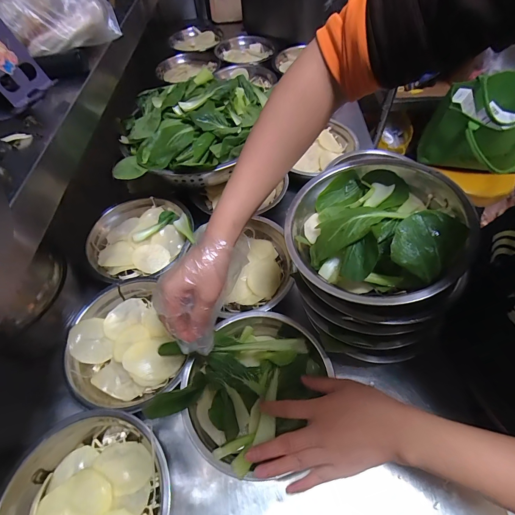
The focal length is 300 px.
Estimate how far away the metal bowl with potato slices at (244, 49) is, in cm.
93.2
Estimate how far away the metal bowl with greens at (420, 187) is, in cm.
34.6
